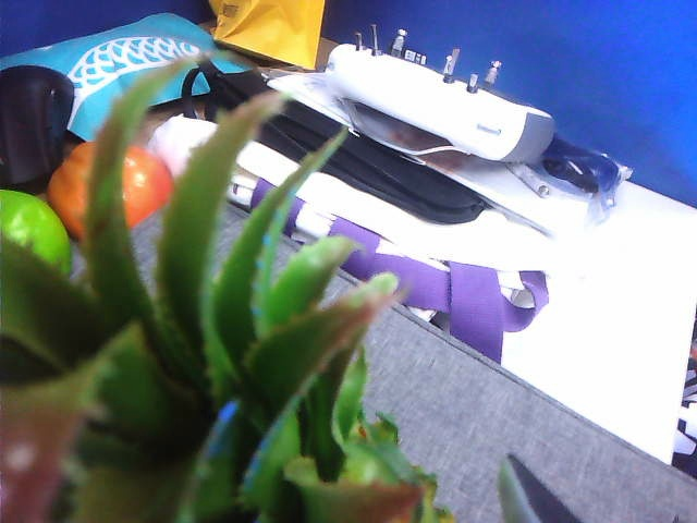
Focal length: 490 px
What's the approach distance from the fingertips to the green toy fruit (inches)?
7.4
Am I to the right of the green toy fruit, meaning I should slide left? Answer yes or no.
yes
